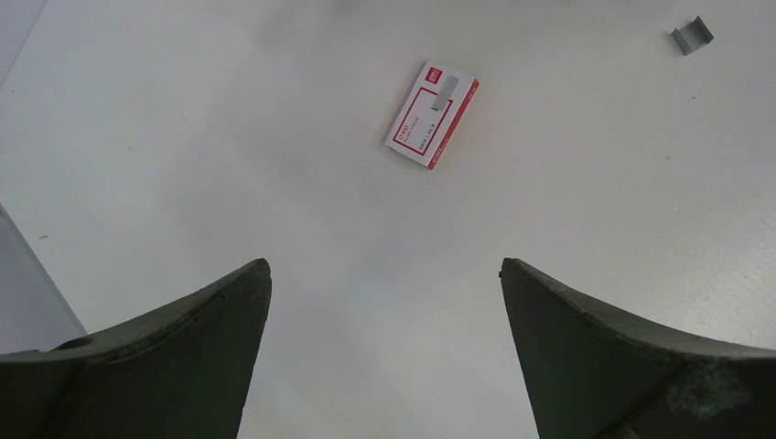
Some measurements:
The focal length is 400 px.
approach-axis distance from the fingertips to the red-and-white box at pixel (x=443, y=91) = 6.6 in
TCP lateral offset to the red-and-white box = 1.6 in to the right
